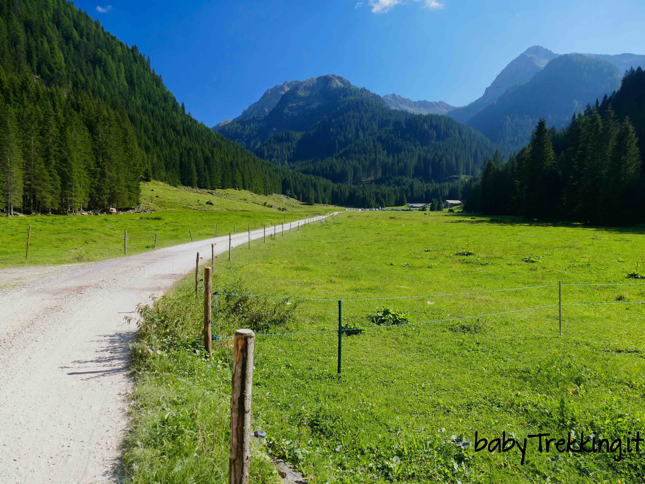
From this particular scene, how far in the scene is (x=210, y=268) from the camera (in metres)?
8.42

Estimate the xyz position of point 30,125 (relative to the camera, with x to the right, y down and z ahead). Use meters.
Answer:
(-57.54, -22.79, 62.58)

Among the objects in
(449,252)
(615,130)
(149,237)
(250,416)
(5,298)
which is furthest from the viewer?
(615,130)

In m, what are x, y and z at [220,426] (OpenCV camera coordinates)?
(-1.78, 3.21, 5.58)

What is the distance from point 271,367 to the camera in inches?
378

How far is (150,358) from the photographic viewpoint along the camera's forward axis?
26.5 ft

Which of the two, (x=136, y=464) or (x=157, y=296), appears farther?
(x=157, y=296)

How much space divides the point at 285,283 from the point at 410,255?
15682 millimetres

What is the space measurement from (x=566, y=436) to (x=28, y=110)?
304 feet

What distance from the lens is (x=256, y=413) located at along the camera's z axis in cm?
695

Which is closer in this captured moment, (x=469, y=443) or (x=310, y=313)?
(x=469, y=443)

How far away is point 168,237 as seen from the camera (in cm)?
4440

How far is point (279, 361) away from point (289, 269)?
14.6m

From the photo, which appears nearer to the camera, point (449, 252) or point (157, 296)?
point (157, 296)

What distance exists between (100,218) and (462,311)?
63.7 m

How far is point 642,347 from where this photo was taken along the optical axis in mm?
10895

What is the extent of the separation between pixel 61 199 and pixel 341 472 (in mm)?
81255

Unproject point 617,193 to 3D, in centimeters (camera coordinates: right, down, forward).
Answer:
(5446, -891, 6053)

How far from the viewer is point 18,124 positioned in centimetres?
6172

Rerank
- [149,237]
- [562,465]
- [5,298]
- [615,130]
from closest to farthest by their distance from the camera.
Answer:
1. [562,465]
2. [5,298]
3. [149,237]
4. [615,130]

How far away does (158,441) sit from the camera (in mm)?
5208

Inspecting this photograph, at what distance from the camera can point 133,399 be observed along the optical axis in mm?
6697

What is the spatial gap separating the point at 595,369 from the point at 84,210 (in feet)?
293
